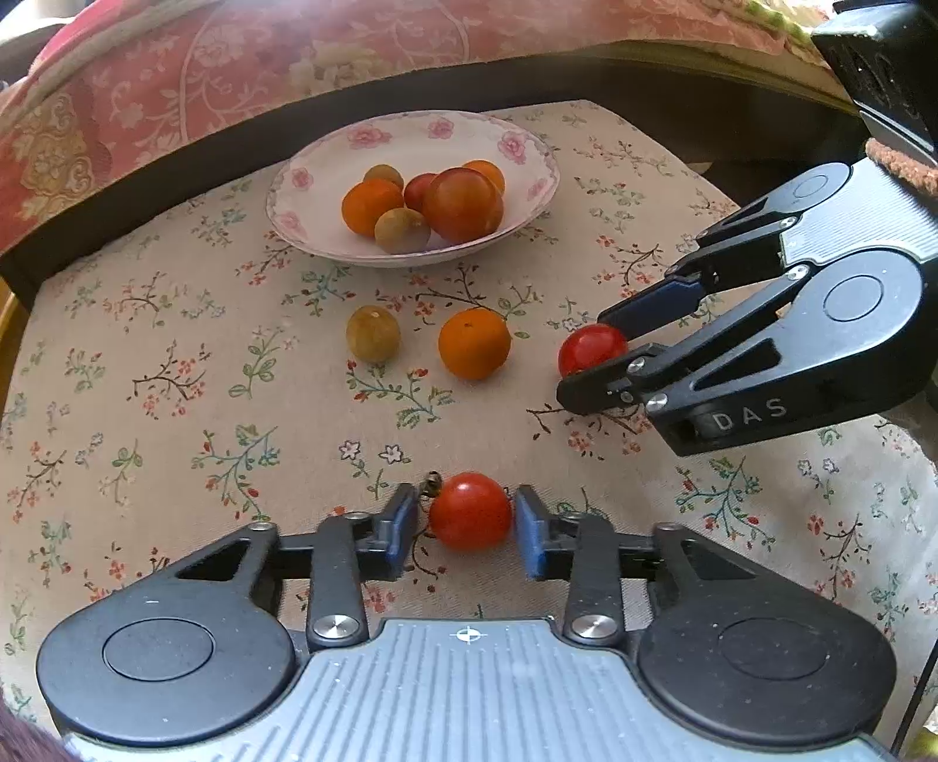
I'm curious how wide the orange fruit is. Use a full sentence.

The span of the orange fruit from edge to edge is 3.2 centimeters.

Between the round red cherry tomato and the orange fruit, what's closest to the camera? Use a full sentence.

Between the round red cherry tomato and the orange fruit, the lens is nearest to the round red cherry tomato.

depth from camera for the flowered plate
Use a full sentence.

As far as I can tell, the flowered plate is 27.1 centimeters from the camera.

